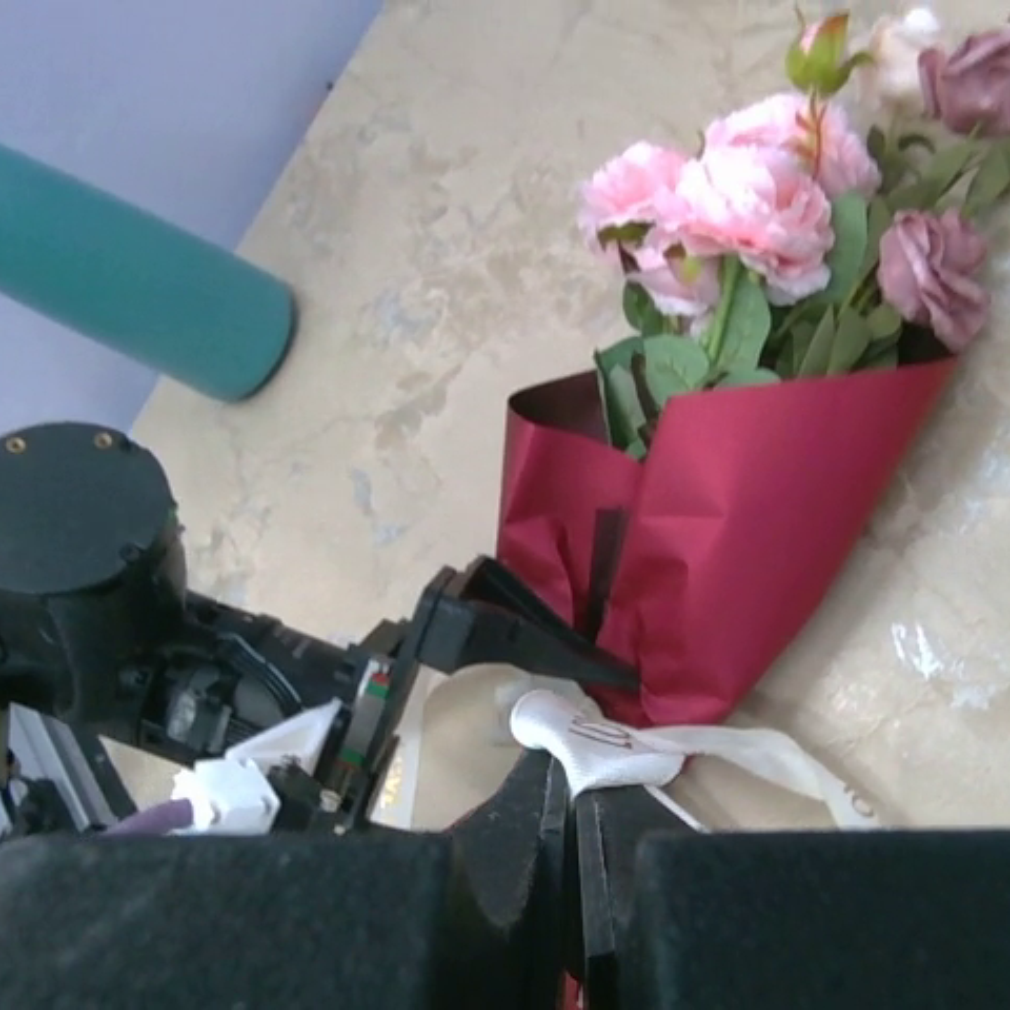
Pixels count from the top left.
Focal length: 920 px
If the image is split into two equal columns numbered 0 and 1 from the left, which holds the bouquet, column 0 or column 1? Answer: column 1
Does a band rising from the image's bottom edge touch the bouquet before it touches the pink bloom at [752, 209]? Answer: yes
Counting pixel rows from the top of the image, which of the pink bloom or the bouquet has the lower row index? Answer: the pink bloom
